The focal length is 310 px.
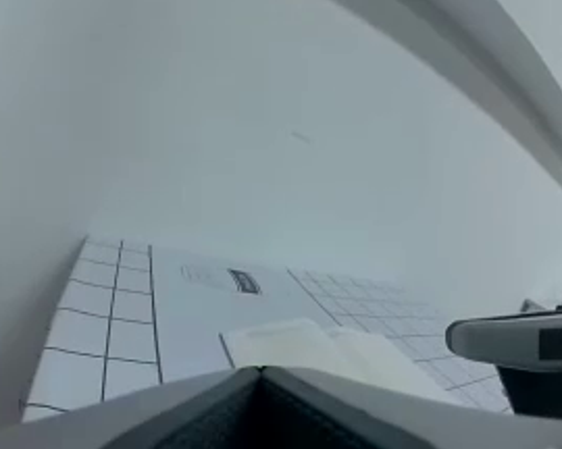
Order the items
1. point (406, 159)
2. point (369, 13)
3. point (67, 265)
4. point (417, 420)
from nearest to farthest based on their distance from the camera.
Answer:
1. point (417, 420)
2. point (67, 265)
3. point (369, 13)
4. point (406, 159)

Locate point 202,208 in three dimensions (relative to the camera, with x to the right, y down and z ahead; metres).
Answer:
(-0.148, -0.030, 0.584)

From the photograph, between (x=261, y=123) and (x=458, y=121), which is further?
(x=458, y=121)

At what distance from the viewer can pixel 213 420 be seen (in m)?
0.072

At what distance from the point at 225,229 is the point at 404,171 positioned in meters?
0.474

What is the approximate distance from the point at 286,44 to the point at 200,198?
33.7cm

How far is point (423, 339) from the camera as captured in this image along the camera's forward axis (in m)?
0.558

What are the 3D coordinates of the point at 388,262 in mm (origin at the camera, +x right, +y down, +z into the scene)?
(296, 107, 844)

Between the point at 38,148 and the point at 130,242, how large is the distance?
229 millimetres

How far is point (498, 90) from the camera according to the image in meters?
0.842

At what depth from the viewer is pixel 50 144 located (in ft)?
1.437

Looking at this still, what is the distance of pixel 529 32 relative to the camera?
2.014ft

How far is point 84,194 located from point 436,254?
0.947m

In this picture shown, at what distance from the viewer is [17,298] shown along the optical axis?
1.563 ft

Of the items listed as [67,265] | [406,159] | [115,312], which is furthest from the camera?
[406,159]

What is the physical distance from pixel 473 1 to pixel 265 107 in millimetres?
564

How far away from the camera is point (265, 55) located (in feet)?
1.771

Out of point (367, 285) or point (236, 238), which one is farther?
point (367, 285)

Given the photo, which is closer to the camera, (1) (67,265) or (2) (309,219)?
(1) (67,265)

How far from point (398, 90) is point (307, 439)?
0.765m

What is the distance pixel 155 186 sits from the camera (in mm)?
534

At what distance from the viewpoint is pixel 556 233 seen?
138.0cm

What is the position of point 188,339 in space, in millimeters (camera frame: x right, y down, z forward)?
(-106, 134, 342)
